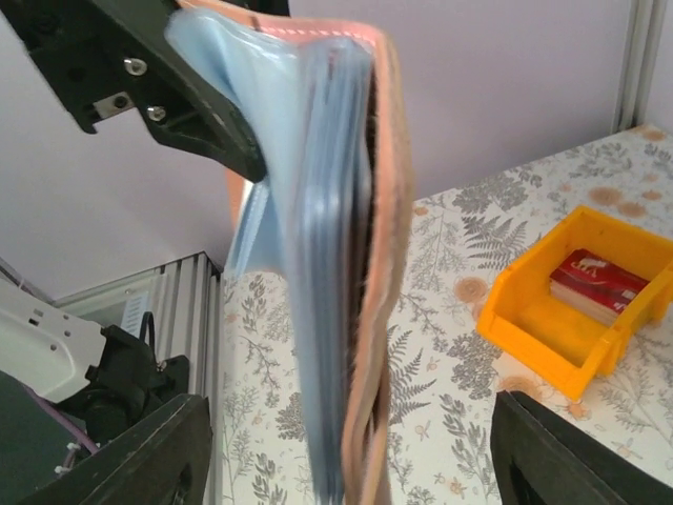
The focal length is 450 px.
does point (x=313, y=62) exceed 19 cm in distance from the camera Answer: No
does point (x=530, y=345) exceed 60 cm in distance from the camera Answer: No
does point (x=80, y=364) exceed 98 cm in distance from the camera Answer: No
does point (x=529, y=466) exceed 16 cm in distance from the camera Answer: No
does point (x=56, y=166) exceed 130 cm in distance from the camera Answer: No
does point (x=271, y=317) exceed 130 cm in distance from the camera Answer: No
